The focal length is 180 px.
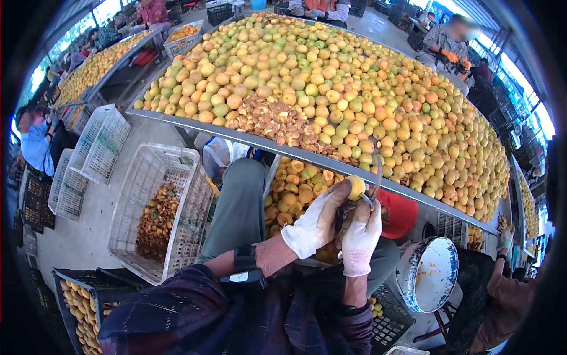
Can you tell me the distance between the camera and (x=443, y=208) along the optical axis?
1.304 ft

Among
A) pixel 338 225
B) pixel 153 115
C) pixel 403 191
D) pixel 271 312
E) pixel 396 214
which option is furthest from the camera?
pixel 396 214

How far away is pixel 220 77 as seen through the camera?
19.60 inches

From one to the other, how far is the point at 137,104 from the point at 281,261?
29.36 inches

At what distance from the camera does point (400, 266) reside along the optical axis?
1.753 ft

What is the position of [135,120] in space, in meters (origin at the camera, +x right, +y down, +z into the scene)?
(-1.159, -0.465, 1.015)

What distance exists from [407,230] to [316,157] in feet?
2.380

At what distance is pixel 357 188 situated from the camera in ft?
0.914

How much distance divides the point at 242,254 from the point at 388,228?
0.823 m

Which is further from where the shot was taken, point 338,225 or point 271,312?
point 338,225

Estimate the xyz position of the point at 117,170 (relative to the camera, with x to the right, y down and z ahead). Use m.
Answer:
(-1.191, -0.073, 0.900)

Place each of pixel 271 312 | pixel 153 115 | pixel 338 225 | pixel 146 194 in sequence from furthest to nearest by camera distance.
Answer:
pixel 146 194 → pixel 153 115 → pixel 338 225 → pixel 271 312

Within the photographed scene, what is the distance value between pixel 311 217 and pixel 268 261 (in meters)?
0.099

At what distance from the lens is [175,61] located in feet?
1.720

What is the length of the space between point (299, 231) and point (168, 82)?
64.7 cm

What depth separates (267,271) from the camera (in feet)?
0.905

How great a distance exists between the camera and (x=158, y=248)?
683 mm

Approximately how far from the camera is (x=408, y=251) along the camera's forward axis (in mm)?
563

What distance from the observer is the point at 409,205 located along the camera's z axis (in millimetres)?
824

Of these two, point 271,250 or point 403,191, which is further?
point 403,191

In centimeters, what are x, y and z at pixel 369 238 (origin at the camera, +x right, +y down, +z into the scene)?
(13.1, 8.8, 24.2)

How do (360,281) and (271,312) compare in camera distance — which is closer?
(271,312)

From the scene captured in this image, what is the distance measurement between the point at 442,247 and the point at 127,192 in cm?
141.0
